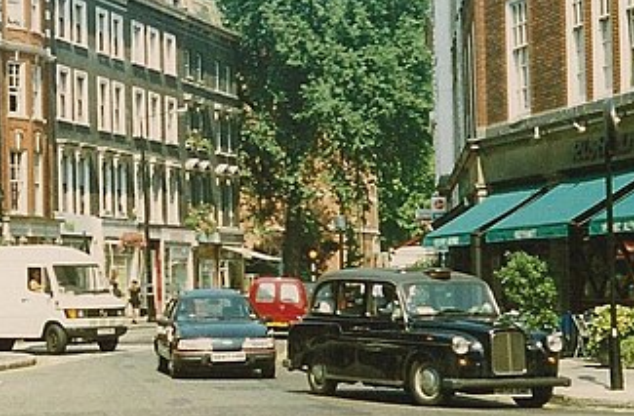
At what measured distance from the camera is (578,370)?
2768 centimetres

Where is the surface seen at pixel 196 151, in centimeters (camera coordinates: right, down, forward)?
(-60, -28, 838)

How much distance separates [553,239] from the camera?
3540cm

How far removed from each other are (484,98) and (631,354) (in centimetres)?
1446

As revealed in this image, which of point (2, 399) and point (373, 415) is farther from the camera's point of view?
point (2, 399)

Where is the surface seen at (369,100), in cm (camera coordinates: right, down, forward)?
(23, -47, 747)

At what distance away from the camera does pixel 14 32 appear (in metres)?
68.0

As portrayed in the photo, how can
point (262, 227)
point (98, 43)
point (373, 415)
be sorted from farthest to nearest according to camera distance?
point (98, 43)
point (373, 415)
point (262, 227)

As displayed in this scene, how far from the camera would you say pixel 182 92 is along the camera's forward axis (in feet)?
28.1

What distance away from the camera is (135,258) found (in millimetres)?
53391

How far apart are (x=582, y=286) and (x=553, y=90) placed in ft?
13.5

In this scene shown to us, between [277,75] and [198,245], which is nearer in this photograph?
[277,75]

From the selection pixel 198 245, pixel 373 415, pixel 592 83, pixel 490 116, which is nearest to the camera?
pixel 198 245

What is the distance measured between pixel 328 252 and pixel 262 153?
1.65ft

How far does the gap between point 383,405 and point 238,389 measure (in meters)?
5.02

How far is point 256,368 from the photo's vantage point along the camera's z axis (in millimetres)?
29865

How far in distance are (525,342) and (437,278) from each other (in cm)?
148

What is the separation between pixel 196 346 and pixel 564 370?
619 cm

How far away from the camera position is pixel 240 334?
29.7 meters

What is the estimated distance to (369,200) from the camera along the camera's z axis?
7.98 metres

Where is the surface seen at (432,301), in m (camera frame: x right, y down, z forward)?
(1.44, 1.18, 21.55)

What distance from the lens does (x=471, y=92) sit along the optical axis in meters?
45.3
